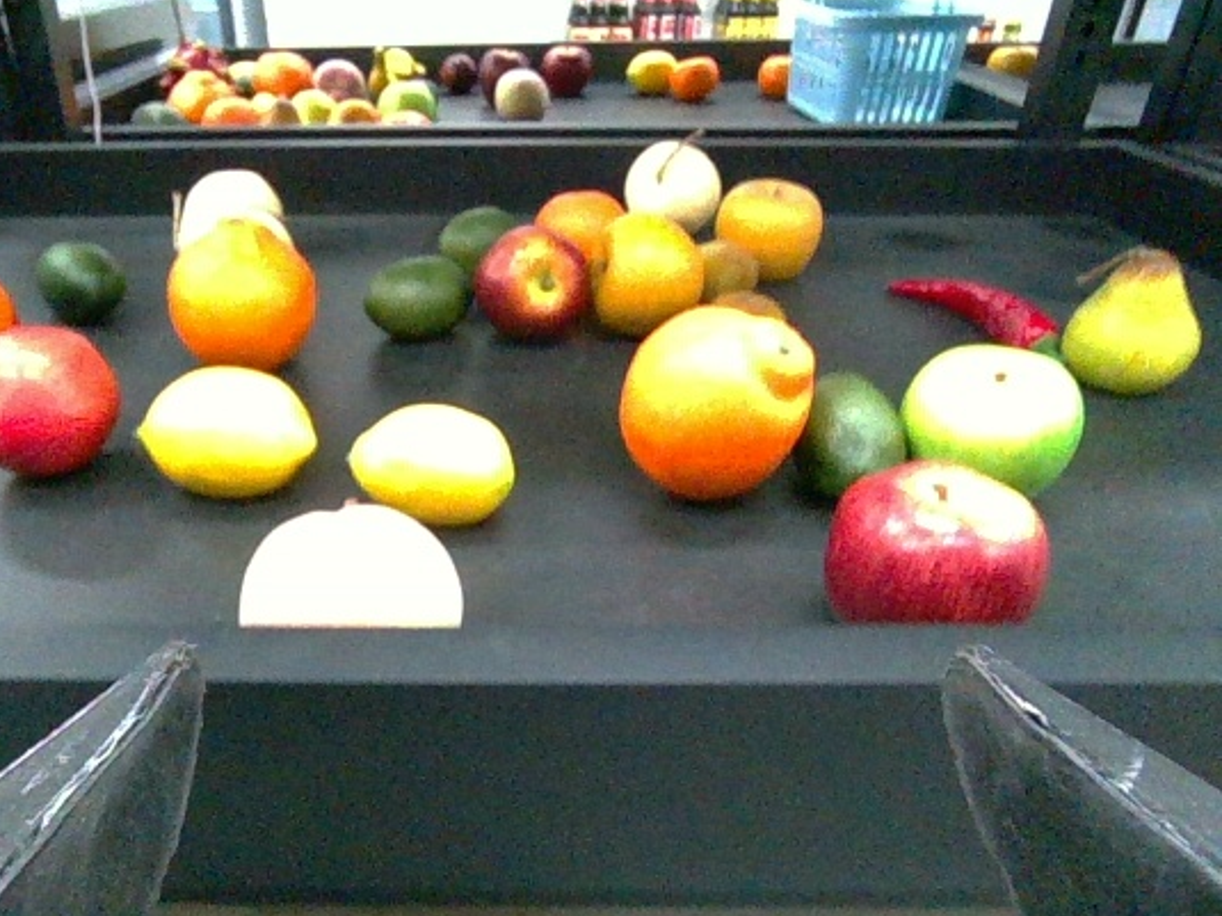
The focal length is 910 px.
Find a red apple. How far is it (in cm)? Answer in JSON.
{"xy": [935, 542], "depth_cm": 33.1}
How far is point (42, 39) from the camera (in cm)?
99.5
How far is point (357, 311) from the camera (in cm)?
71.7
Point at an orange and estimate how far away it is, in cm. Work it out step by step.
Pixel: (722, 382)
Edge pixels: (624, 382), (803, 427)
Size in pixels = sqrt((803 - 624)^2 + (427 - 382)^2) = 185 px
Real size ≈ 9.1 cm
Depth = focal length * real size / size in pixels = 910 * 9.1 / 185 = 44.8 cm
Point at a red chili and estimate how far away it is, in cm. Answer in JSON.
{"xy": [1010, 320], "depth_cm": 62.9}
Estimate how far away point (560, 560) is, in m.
0.436
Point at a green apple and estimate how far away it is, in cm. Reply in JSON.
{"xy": [990, 407], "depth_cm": 44.9}
